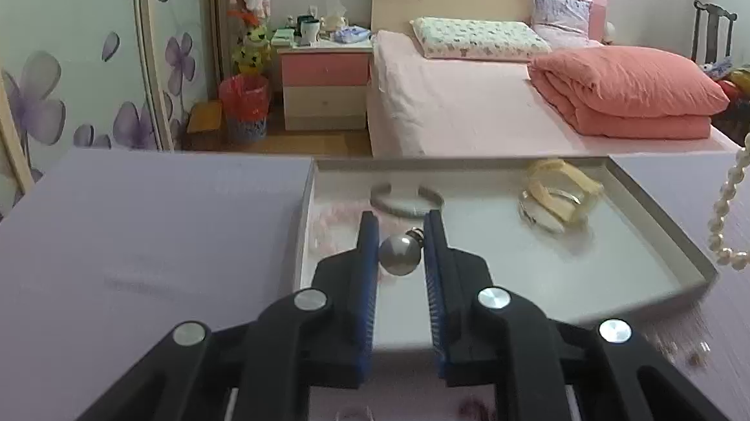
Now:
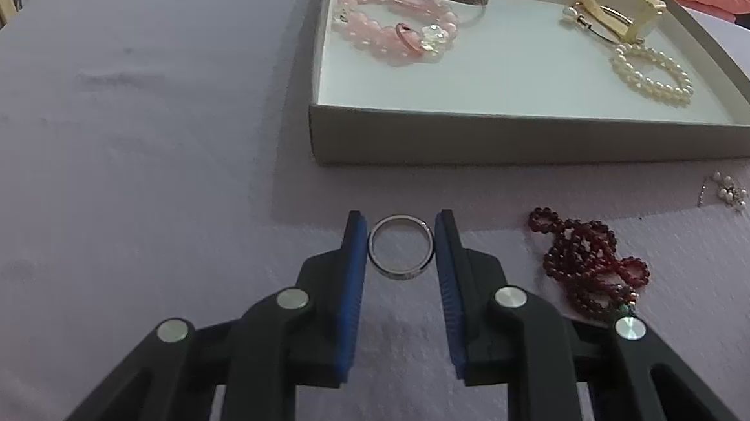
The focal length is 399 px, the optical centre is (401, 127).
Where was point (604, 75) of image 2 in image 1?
[542, 268]
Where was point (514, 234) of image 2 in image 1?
[447, 420]
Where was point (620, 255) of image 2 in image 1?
out of view
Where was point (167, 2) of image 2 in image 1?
[170, 212]
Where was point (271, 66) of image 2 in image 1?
[261, 289]
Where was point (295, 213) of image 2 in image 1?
hidden
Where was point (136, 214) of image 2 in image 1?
hidden
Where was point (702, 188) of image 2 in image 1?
hidden
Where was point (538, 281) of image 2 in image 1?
out of view
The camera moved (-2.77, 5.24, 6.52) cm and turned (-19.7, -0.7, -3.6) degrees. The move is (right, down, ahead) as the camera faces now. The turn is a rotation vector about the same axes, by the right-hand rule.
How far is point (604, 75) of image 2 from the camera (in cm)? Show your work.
Same point in image 1: (542, 268)
Lens distortion: too large to triangulate
Depth ~ 25.3 cm
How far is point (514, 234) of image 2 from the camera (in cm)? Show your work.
Same point in image 1: (447, 420)
Lens distortion: too large to triangulate
Depth ~ 16.2 cm
